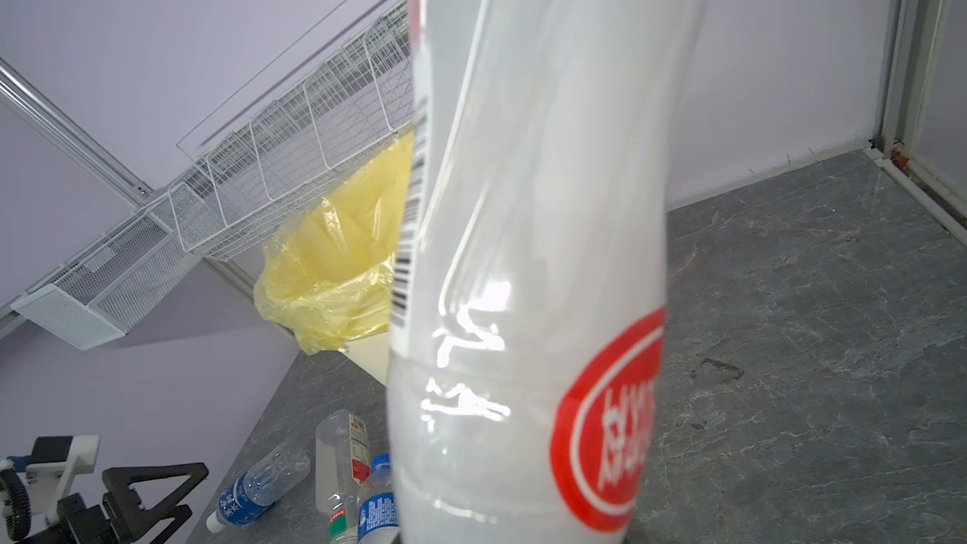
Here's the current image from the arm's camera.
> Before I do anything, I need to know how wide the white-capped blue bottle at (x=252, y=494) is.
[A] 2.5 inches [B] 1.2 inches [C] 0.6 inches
[A]
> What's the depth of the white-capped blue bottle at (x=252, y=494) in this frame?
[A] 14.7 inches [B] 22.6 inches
[B]
